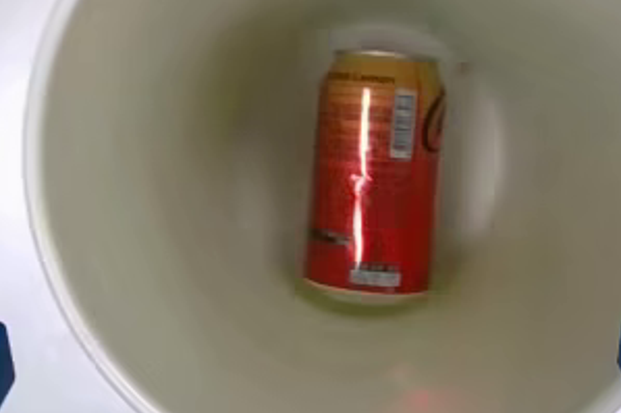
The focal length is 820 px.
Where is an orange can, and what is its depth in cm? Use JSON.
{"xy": [376, 173], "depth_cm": 38.8}
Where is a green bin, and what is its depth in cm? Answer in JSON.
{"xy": [140, 57], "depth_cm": 31.4}
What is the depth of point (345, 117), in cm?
39.3
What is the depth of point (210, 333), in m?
0.319
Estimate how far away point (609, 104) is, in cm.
31.0
